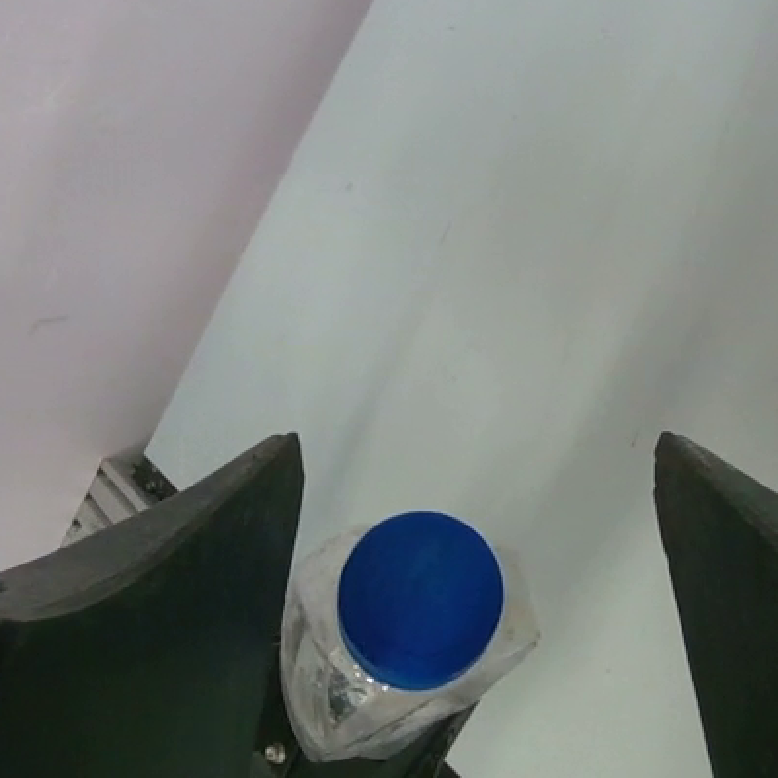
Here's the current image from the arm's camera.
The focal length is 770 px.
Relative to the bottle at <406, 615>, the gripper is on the right.
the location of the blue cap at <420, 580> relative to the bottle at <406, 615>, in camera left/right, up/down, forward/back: 2 mm right, 6 mm up and 1 mm forward
